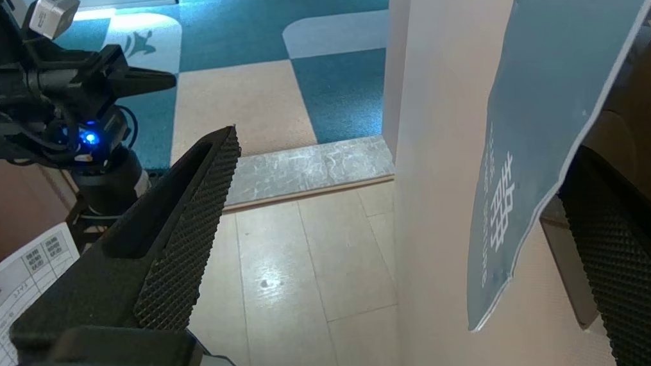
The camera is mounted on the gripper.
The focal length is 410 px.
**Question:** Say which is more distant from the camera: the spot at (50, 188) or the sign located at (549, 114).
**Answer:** The spot at (50, 188).

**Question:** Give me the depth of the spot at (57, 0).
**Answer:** 442 millimetres.

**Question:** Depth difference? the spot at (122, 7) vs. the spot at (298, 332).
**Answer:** 1611 millimetres.

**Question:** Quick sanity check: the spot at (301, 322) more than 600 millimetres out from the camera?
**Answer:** Yep.

